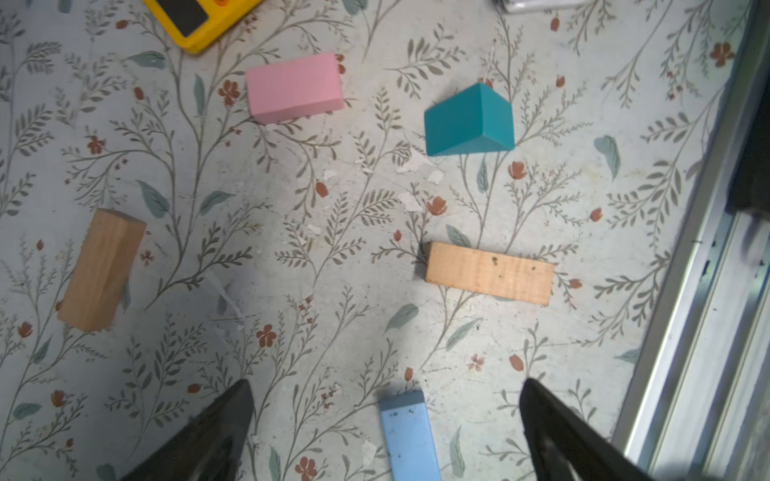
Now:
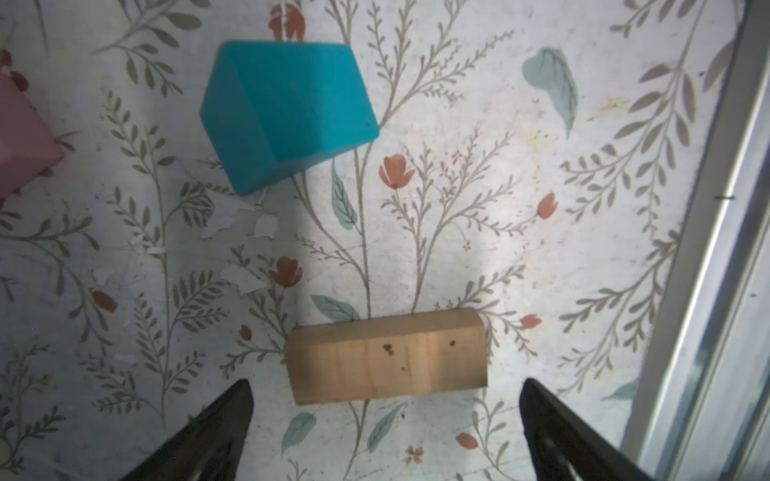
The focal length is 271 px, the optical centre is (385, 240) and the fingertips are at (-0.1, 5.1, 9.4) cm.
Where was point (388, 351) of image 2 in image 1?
[494, 261]
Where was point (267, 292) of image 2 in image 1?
[421, 214]
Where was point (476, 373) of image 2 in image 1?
[543, 293]
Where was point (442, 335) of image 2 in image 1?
[529, 262]
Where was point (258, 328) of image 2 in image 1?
[407, 235]
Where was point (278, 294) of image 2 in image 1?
[427, 217]
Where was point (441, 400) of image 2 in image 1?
[506, 323]
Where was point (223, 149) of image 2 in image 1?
[435, 129]
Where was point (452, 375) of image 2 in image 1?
[528, 290]
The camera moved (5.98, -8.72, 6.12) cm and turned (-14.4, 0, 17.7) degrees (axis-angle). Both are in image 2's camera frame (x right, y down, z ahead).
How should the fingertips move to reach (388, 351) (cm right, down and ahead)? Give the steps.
Same point in image 1: (494, 261)
Lens distortion: small
With the camera's turn undone = (494, 261) rotated by (14.4, 0, -17.7) degrees = (488, 158)
Parallax in y = 158 - 351 = -193 px
Pixels from centre = 158 - 240 = -82 px
Depth = (focal length · move down - pixels from centre · move ahead) / parallax = (271 · (-8.72) - (-82) · 6.12) / (-193) = (-2363.12 - (-501.84)) / (-193) = -1861.28 / (-193) = 9.6 cm
Right of the camera ≈ 0.1 cm
Down from the camera ≈ 3.7 cm
Offset = (right, down, depth) - fingertips = (0.1, 3.7, 9.6) - (-0.1, 5.1, 9.4) = (0.2, -1.4, 0.2) cm
Between the fingers? maybe
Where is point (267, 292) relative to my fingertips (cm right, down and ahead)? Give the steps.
Same point in image 1: (421, 214)
Lens distortion: small
With the camera's turn undone = (421, 214) rotated by (14.4, 0, -17.7) degrees = (402, 132)
Parallax in y = 132 - 292 = -160 px
Pixels from centre = 132 - 240 = -108 px
Depth = (focal length · move down - pixels from centre · move ahead) / parallax = (271 · (-8.72) - (-108) · 6.12) / (-160) = (-2363.12 - (-660.96)) / (-160) = -1702.16 / (-160) = 10.6 cm
Right of the camera = (x - centre x) · depth / focal length = (267 - 385) · 10.6 / 271 = -4.6 cm
Down from the camera = (y - centre y) · depth / focal length = (292 - 240) · 10.6 / 271 = 2.0 cm
Offset = (right, down, depth) - fingertips = (-4.6, 2.0, 10.6) - (-0.1, 5.1, 9.4) = (-4.5, -3.1, 1.2) cm
Between the fingers? no
